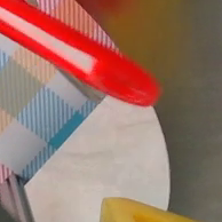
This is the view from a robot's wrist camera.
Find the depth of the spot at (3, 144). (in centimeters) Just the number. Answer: 86
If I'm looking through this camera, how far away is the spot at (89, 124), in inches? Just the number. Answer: 32
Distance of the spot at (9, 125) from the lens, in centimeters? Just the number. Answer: 85
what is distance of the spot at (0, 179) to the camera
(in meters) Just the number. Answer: 0.89
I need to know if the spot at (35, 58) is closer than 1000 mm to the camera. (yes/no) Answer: yes
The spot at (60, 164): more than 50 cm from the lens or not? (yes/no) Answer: yes
